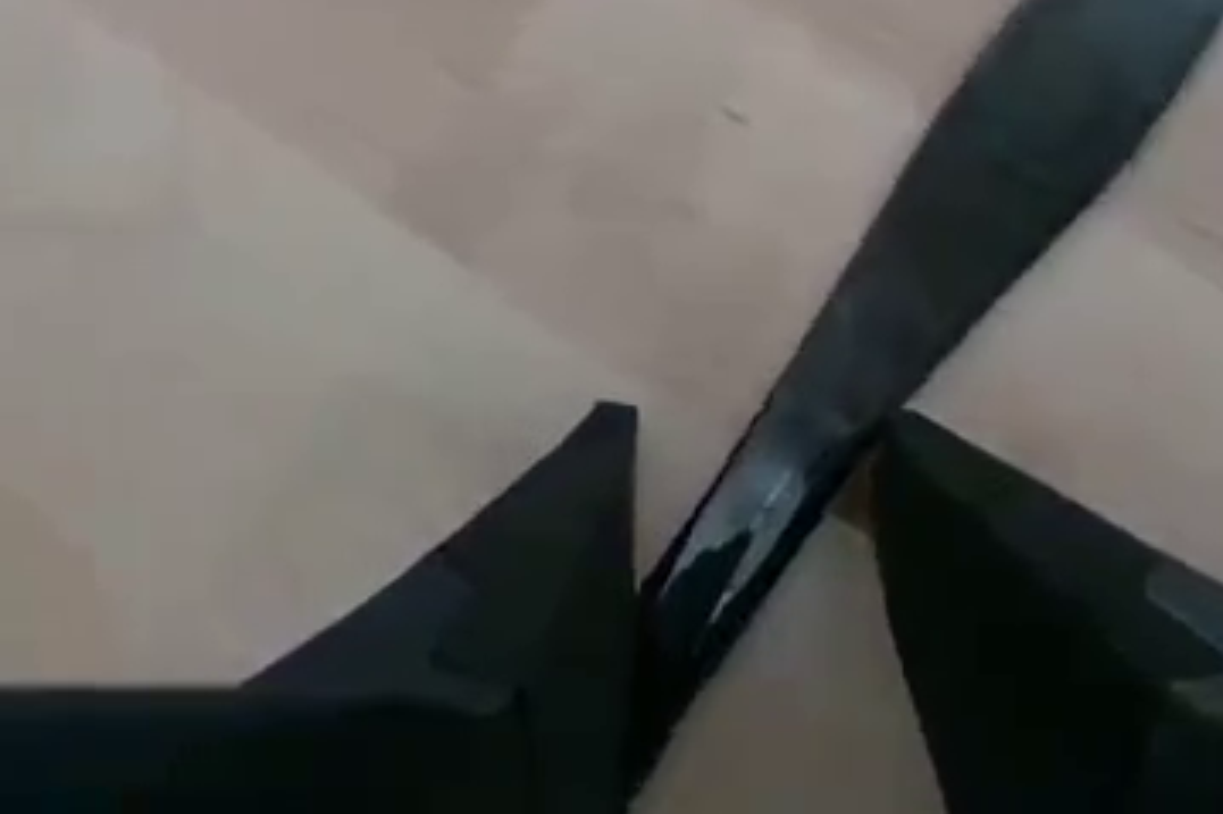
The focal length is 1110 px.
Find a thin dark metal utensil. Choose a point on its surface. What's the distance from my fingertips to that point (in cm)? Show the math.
Where the fingertips would meet: at (751, 451), depth ≈ 10.9 cm
Thin dark metal utensil: at (1085, 66), depth ≈ 11.9 cm
Forward = object depth − fingertip depth = 11.9 − 10.9 = 1.0 cm
Right of the fingertips ≈ 3.7 cm
Down from the fingertips ≈ -4.0 cm
Total distance = √(forward² + right² + down²) = √(1.0² + 3.7² + (-4.0)²) = 5.5 cm
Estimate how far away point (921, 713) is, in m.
0.091
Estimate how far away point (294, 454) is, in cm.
10.3
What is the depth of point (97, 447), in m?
0.102
